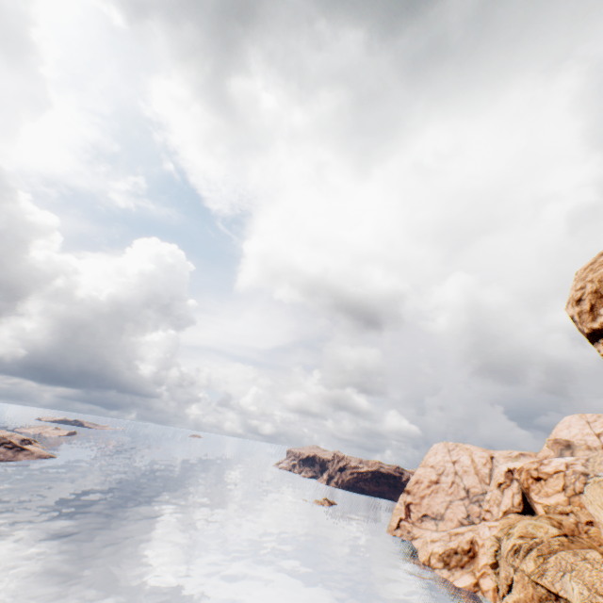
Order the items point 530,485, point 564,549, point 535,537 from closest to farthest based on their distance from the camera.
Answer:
point 564,549, point 535,537, point 530,485

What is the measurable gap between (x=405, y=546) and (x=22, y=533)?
273 feet

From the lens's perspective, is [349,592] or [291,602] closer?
[291,602]

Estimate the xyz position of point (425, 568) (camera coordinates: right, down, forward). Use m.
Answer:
(27.15, 58.53, 66.06)

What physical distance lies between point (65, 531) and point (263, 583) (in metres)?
37.9

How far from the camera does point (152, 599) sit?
3997cm

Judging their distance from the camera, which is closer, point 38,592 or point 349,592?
point 38,592

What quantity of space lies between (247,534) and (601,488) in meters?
67.3

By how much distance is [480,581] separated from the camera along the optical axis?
58688 mm

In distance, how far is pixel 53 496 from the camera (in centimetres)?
7288

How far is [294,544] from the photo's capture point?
6775 cm

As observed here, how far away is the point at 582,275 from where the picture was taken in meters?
11.7

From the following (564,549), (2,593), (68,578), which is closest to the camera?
(2,593)

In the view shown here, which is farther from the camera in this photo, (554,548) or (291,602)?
(554,548)

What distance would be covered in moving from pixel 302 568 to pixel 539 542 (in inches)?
1610

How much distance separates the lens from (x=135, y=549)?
52.8 m

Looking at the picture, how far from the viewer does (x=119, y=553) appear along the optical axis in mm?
50594

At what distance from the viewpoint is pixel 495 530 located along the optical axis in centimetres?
6550

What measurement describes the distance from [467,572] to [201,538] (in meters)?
55.0

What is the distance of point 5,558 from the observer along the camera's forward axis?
43875 mm

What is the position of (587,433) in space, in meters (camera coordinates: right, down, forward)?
(75.76, 35.07, 79.88)

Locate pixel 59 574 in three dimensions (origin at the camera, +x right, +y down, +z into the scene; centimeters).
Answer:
(-3384, 3819, 4222)

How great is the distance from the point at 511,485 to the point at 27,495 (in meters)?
114
